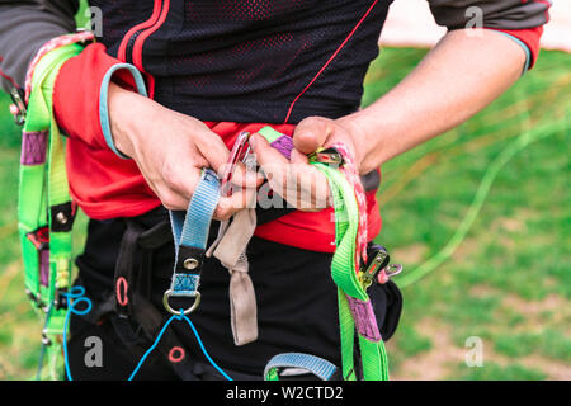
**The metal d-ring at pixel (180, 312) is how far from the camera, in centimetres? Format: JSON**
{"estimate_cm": 114.3}

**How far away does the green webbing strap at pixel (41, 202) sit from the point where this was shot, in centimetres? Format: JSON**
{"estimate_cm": 130.4}

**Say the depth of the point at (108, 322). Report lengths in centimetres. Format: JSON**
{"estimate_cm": 129.7}

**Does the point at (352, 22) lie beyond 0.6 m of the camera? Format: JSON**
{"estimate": true}

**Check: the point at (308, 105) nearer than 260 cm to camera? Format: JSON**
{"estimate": true}

